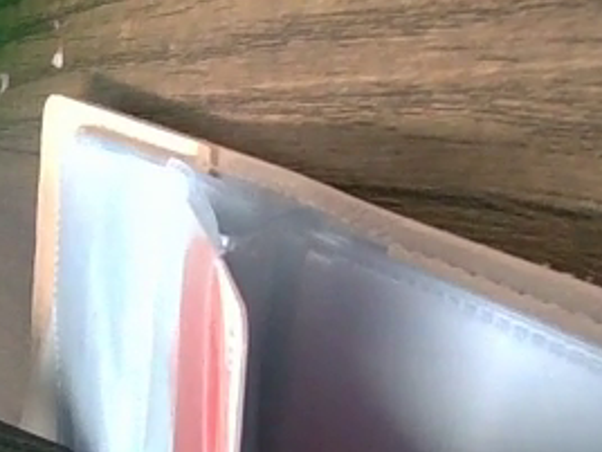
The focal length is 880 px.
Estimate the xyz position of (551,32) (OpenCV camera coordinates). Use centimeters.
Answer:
(2.6, -2.0, 9.8)

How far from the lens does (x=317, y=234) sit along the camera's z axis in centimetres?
11.8

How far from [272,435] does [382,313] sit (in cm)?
2.8

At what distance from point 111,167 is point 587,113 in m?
0.092

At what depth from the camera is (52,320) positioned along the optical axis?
186mm

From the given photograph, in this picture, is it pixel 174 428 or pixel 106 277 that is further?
pixel 106 277

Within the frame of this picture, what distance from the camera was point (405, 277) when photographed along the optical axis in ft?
0.346

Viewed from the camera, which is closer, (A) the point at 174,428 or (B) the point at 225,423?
(B) the point at 225,423

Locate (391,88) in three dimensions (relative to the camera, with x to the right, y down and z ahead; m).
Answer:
(0.011, -0.017, 0.116)

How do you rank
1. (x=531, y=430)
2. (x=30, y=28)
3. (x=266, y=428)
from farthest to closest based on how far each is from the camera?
1. (x=30, y=28)
2. (x=266, y=428)
3. (x=531, y=430)

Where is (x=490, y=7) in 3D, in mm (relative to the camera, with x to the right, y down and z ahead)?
(21, -24, 105)

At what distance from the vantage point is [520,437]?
0.091 meters

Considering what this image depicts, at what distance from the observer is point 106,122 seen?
17.2 cm

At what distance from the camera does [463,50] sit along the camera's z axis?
4.23 inches

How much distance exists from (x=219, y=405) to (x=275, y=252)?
0.083 ft

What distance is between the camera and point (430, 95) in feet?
0.364

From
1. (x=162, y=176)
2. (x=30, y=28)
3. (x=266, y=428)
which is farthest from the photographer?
(x=30, y=28)

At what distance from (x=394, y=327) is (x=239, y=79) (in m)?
0.055

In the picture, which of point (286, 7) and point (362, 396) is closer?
point (362, 396)

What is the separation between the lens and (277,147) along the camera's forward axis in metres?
0.134

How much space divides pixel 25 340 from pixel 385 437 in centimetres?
12.8

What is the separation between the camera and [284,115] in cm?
13.3
